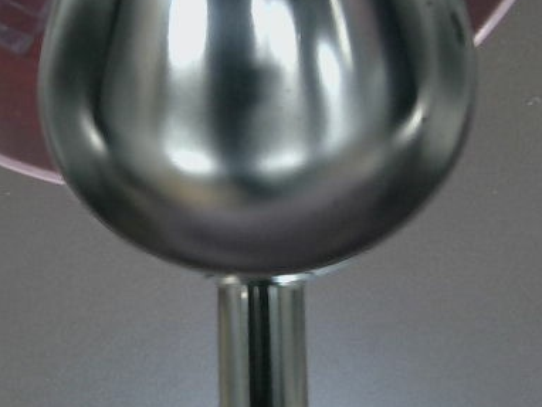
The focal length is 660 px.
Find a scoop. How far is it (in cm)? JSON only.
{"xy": [257, 68], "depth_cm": 11.1}
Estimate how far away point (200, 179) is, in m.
0.112
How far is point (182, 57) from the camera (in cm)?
11.4
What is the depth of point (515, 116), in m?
0.292
